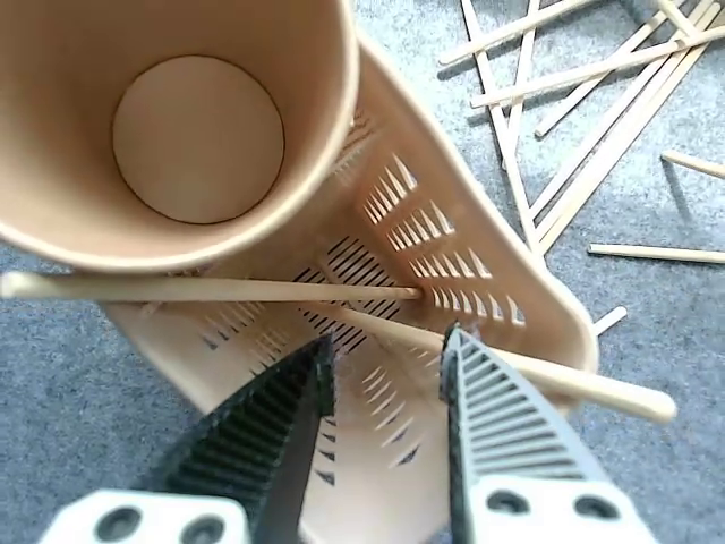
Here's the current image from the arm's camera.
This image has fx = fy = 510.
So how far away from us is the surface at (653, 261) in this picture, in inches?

~10.4 inches.

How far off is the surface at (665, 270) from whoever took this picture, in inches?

~10.4 inches.

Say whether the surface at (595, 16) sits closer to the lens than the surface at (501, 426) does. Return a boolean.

False

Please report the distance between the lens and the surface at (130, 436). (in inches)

~10.1 inches.

